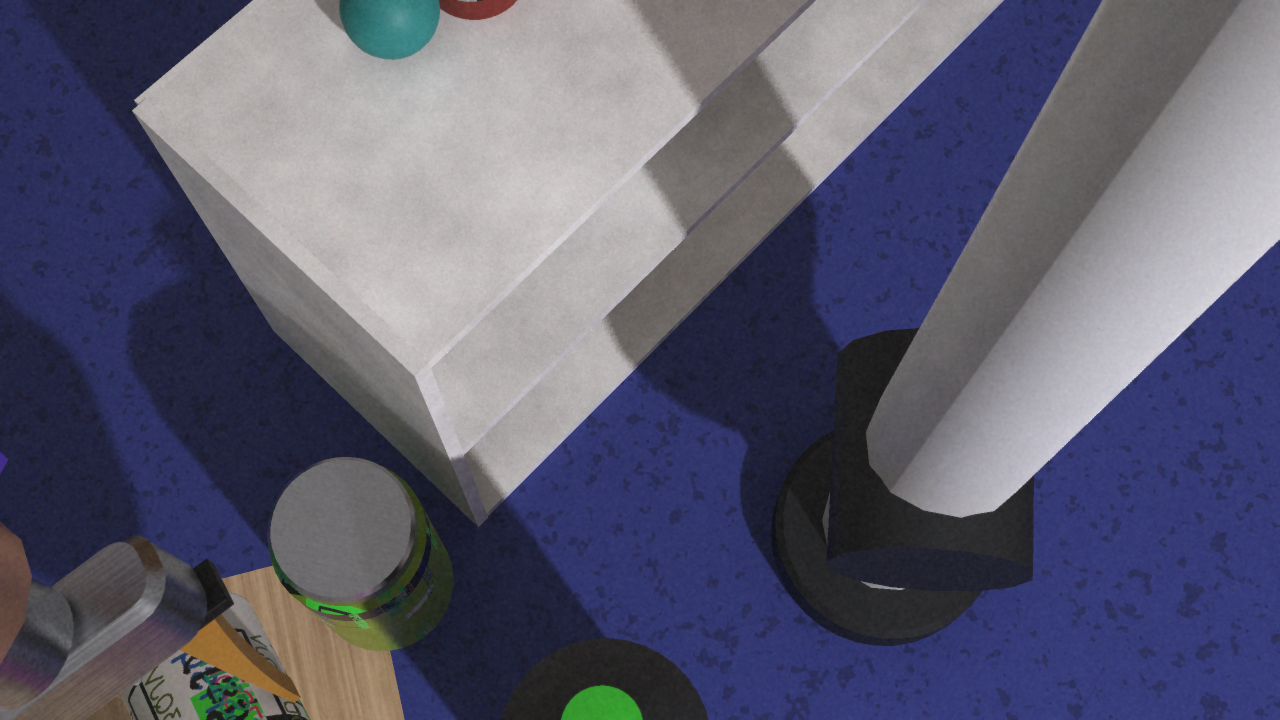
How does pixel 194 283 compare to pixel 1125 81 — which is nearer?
pixel 1125 81

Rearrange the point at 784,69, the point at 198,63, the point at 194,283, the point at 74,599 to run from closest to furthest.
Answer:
the point at 74,599, the point at 198,63, the point at 784,69, the point at 194,283

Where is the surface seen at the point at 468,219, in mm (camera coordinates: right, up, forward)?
(-73, 60, 646)

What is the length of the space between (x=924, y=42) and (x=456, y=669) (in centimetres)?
49.3

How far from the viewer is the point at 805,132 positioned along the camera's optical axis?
96.4 cm

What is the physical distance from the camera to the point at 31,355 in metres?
0.920

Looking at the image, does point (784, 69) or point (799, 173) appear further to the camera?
point (799, 173)

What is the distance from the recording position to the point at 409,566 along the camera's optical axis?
746mm

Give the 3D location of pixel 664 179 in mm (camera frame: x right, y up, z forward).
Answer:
(13, 95, 803)

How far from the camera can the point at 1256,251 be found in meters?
0.397

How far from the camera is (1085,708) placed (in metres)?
0.857

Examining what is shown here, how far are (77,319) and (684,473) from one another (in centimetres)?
38.1

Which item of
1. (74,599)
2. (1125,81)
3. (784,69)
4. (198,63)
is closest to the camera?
(1125,81)

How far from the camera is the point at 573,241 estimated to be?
0.791 meters

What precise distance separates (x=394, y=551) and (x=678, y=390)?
0.798 ft

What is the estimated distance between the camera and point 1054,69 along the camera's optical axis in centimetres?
98.9

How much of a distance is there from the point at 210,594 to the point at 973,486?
30.4cm

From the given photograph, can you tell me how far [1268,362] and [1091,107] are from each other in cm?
61.7

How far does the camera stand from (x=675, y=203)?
0.798m

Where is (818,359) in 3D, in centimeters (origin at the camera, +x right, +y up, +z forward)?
(10.8, 0.0, 92.3)

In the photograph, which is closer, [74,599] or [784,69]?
[74,599]

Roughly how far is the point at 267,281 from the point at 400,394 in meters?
0.110

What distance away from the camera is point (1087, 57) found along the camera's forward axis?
376 mm
